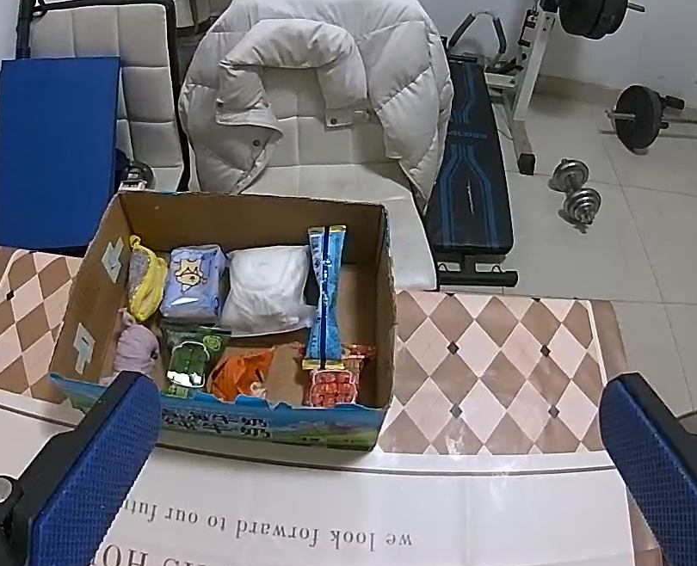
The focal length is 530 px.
From the camera, how far is the point at <287, 448>? Round it.
Answer:
~21 inches.
Which is farther away in this picture, the point at <323, 226> or the point at <76, 501>?
Answer:
The point at <323, 226>.
the depth at the point at <359, 456>? Round it.
Answer:
~21 inches.
Between the point at <303, 296> and the point at <282, 88>, what's closest to the camera?
Answer:
The point at <303, 296>.
Tell me if the point at <77, 178> is nearer to the camera than 70 inches.
Answer:
Yes.
I need the actual distance from the point at <287, 448> to the point at <323, 226>, not the on-screen one. Round it.
Answer:
~10 inches.
